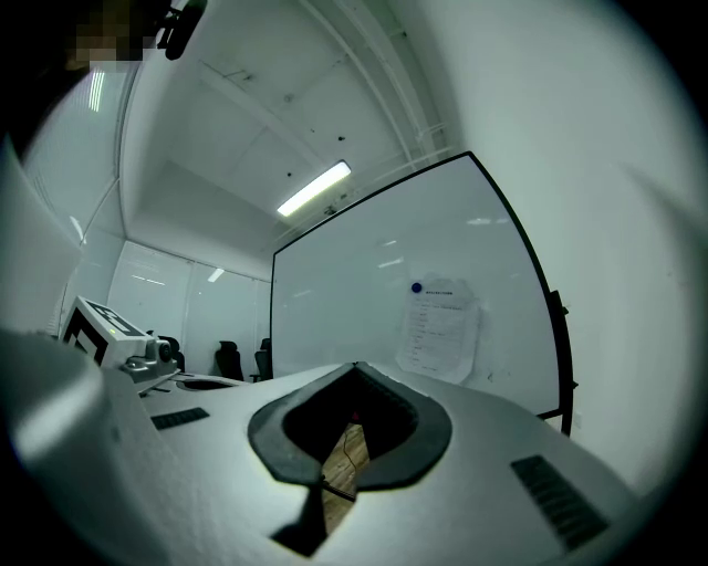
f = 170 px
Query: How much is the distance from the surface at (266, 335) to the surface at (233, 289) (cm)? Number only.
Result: 105.2
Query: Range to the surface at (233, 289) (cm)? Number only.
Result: 262.4
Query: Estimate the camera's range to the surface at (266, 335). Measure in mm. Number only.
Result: 2892
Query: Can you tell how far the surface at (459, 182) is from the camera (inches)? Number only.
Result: 19.3
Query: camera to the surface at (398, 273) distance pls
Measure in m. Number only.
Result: 0.548
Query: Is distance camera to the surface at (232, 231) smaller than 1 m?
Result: No
